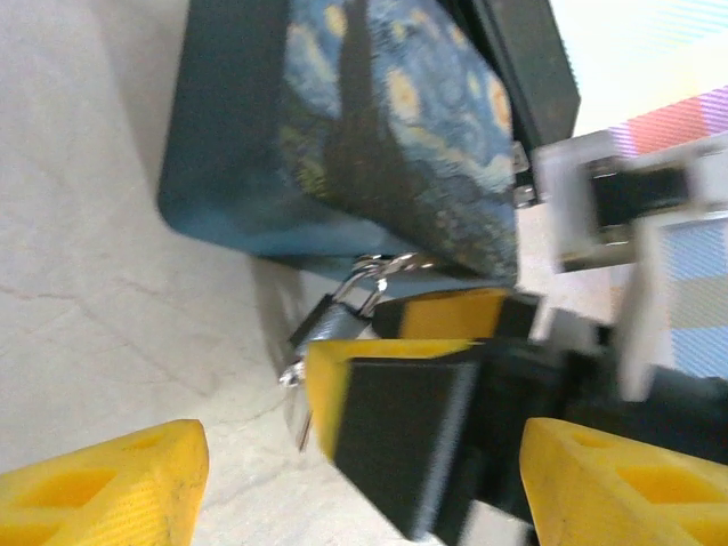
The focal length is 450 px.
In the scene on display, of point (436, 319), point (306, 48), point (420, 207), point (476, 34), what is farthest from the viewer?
point (476, 34)

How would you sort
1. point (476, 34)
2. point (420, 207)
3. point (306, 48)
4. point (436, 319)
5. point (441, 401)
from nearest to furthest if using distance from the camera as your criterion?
1. point (441, 401)
2. point (306, 48)
3. point (420, 207)
4. point (436, 319)
5. point (476, 34)

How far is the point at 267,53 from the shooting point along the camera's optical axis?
139 millimetres

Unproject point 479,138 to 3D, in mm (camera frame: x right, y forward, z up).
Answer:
(60, 231, 69)

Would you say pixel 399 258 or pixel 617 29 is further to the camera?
pixel 617 29

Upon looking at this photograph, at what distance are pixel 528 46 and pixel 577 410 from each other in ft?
1.121

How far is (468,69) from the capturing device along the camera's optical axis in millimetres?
232

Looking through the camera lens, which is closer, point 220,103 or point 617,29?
point 220,103

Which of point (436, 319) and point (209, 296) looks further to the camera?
point (436, 319)

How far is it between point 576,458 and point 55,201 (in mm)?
163

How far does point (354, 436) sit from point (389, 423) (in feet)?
0.047

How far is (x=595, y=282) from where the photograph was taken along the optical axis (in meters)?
0.689

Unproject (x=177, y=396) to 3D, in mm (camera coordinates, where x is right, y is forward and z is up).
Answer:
(-70, 166, -46)

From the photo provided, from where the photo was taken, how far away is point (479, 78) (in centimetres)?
24.2

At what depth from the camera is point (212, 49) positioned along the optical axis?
6.54 inches

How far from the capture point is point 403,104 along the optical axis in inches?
7.01

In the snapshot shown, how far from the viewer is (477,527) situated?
0.318 meters

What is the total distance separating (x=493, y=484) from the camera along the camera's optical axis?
12.2 centimetres

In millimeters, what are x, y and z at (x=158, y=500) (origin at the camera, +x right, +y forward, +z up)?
(-34, 72, -37)

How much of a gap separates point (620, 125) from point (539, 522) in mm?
719

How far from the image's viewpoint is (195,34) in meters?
0.181

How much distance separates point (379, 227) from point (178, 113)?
0.093 metres
